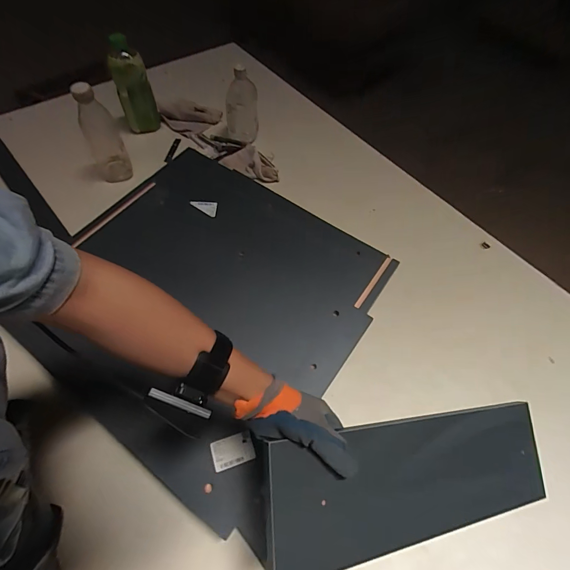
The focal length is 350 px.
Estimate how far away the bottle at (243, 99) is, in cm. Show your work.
Endpoints: (240, 64), (243, 144)
Actual span: about 20.3 cm
Span in the image = sqrt((243 - 240)^2 + (144 - 64)^2) = 80 px
Depth = focal length * actual span / span in the image = 350 * 20.3 / 80 = 88.8 cm
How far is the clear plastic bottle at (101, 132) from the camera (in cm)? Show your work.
Endpoints: (80, 81), (121, 182)
Actual span: about 24.5 cm
Span in the image = sqrt((121 - 80)^2 + (182 - 81)^2) = 109 px
Depth = focal length * actual span / span in the image = 350 * 24.5 / 109 = 78.7 cm
